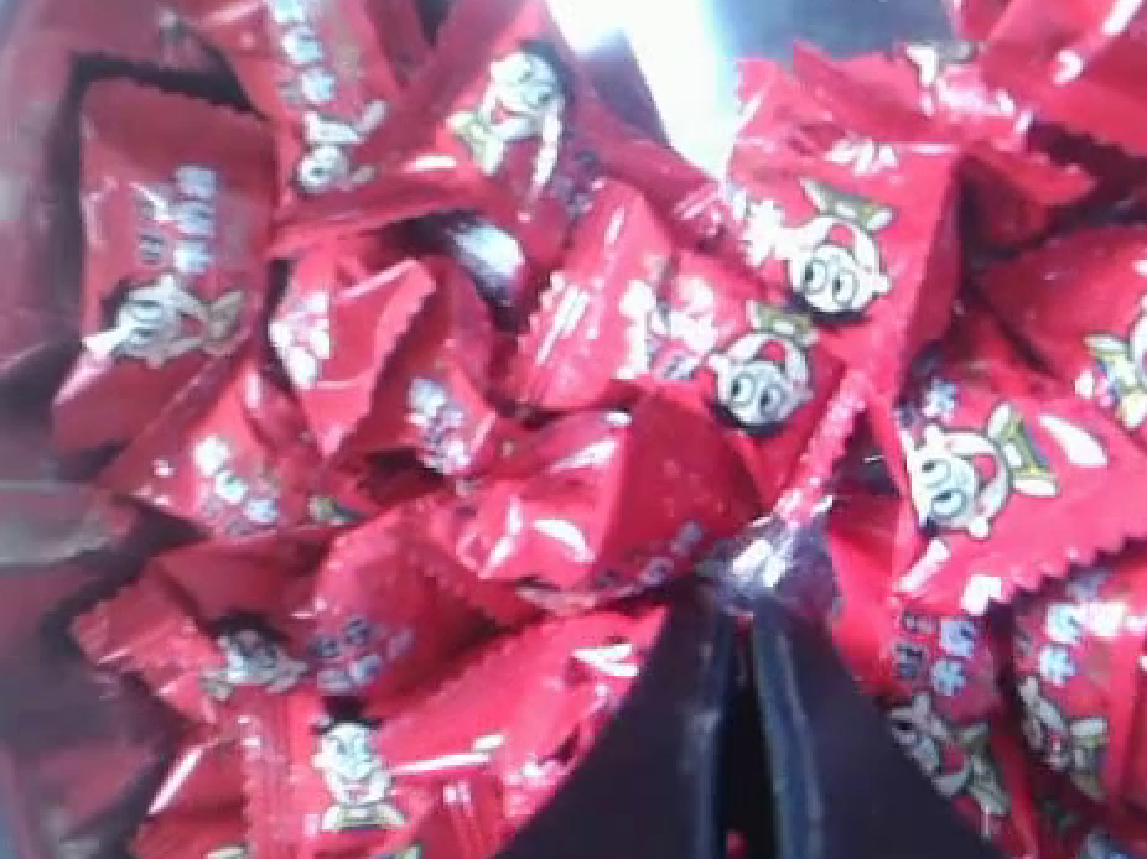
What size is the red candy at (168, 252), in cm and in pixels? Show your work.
True span ≈ 3.9 cm
Edges: (154, 408), (184, 97)
Span in pixels = √((184 - 154)² + (408 - 97)²) = 312 px
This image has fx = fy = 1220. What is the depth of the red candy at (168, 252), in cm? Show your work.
Distance = focal length × true span / span in pixels = 1220 × 3.9 / 312 = 15.2 cm
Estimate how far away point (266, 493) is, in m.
0.155
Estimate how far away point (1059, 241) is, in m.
0.129
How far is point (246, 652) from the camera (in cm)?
14.1
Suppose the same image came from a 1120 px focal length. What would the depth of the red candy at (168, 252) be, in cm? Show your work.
Distance = focal length × true span / span in pixels = 1120 × 3.9 / 312 = 14.0 cm
